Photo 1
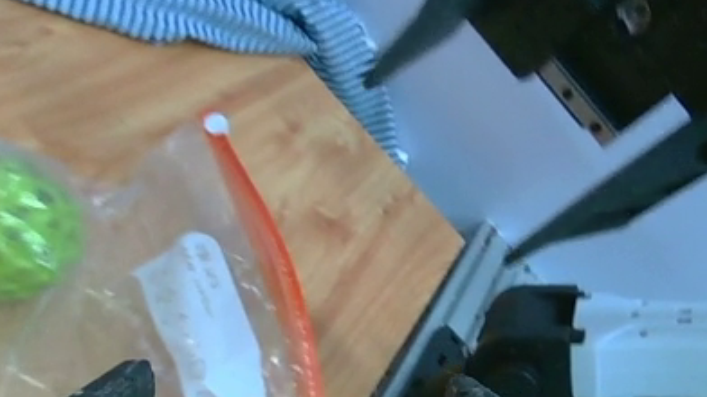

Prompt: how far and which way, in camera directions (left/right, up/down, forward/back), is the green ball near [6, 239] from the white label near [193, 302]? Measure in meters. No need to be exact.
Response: left by 0.09 m / up by 0.03 m / back by 0.04 m

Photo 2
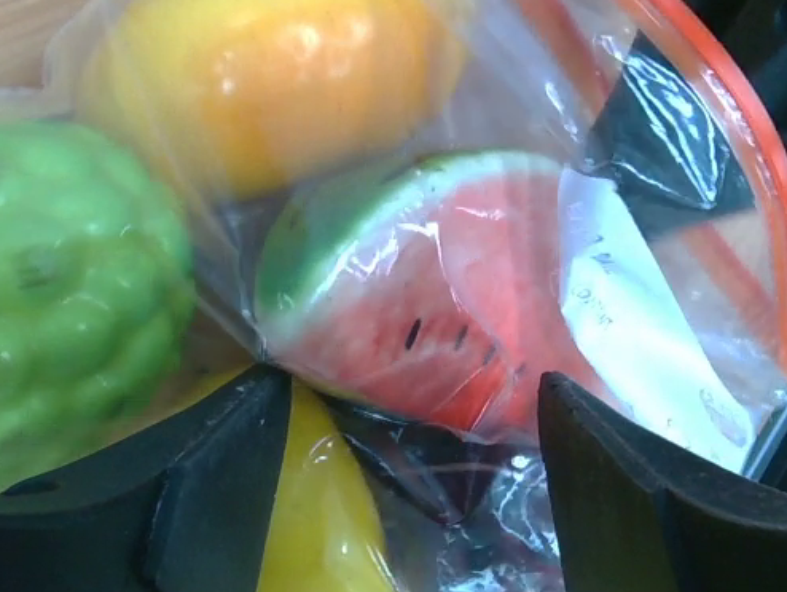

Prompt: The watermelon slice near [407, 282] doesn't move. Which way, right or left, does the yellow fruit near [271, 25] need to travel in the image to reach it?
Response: right

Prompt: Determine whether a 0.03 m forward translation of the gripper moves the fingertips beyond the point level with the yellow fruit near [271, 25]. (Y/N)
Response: N

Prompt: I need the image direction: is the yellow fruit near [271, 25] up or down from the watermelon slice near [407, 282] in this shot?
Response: up

